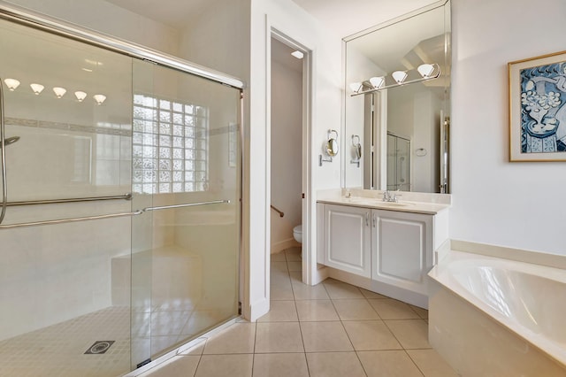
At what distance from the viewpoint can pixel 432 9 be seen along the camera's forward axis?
2.22 metres

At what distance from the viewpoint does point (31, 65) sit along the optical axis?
169cm

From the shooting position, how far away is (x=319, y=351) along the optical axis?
157 centimetres

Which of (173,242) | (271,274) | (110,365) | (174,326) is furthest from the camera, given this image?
(271,274)

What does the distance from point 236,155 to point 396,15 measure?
206cm

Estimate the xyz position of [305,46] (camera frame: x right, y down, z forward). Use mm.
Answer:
(214, -1346, 2348)

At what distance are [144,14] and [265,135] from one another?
5.89 feet

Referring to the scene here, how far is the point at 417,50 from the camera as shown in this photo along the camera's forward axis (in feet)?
7.72

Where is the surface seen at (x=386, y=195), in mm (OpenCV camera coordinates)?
(1043, 67, 2484)

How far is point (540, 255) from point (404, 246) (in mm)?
915

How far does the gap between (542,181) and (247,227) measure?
219 centimetres

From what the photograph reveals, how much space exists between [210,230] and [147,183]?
2.02 feet

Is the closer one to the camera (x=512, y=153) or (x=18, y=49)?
(x=18, y=49)

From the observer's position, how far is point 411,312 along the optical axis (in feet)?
6.65

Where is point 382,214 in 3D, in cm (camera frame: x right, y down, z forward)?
(85, 22, 212)

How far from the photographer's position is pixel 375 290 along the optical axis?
2383 mm

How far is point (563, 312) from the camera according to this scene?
4.87 feet

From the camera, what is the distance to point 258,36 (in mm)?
1911

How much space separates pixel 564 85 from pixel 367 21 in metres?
1.65

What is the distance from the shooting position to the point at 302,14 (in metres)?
2.31

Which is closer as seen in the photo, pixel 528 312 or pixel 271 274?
pixel 528 312

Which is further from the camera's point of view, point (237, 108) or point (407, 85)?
point (407, 85)

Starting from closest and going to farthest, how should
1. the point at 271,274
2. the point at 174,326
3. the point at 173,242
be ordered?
1. the point at 174,326
2. the point at 173,242
3. the point at 271,274
